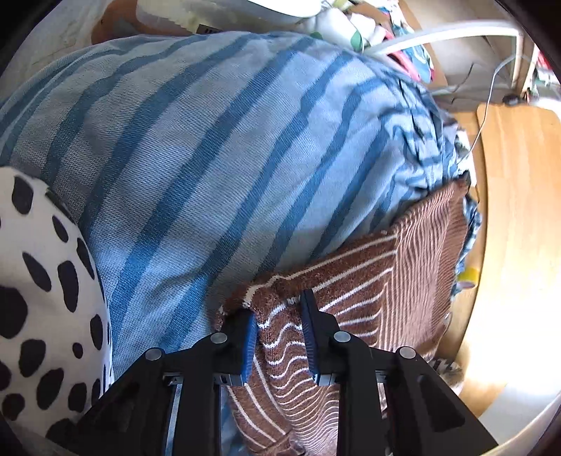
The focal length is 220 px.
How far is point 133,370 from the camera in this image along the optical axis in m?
0.051

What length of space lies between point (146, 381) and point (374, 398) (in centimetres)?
7.2

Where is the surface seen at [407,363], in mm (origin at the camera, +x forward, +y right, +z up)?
(59, 47, -46)

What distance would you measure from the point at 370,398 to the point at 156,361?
0.235ft

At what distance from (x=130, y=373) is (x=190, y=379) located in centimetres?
2.3

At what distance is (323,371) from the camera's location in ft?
0.212

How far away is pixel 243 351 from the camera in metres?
0.073

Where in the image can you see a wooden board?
(519,218)

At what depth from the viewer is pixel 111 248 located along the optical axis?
97 mm

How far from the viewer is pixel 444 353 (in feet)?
2.015

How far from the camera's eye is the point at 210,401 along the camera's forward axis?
4.6cm

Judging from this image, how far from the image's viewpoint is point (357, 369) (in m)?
0.058

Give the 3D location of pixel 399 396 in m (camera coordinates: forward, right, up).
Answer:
(0.050, 0.041, -0.054)

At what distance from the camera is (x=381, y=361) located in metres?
0.067
